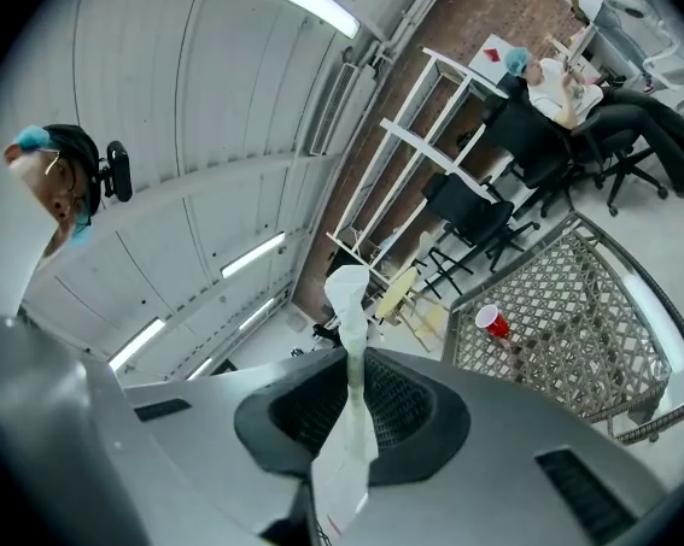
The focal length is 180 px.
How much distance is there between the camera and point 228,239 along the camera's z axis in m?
2.514

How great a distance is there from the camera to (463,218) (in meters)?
1.650

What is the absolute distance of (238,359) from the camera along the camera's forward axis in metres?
5.312

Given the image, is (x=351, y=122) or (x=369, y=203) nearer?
(x=351, y=122)

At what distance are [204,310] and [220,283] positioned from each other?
849 millimetres

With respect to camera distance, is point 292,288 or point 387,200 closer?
point 387,200

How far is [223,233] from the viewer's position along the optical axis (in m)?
2.347

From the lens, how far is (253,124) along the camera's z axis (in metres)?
1.503

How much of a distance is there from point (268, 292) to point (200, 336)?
87.21 inches

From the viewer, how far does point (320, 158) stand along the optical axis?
2538 mm

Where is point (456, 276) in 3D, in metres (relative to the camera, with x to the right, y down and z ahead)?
(1.542, 0.064, 2.193)

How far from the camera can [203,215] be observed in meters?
1.843

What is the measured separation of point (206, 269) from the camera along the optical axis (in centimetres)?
251.2

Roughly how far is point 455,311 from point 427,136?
76.32 inches

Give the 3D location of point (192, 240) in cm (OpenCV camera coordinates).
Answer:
(-187.2, -37.7, 193.8)

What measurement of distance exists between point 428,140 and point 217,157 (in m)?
2.260

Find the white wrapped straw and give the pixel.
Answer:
[349,317]

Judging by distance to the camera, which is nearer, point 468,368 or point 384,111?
point 468,368
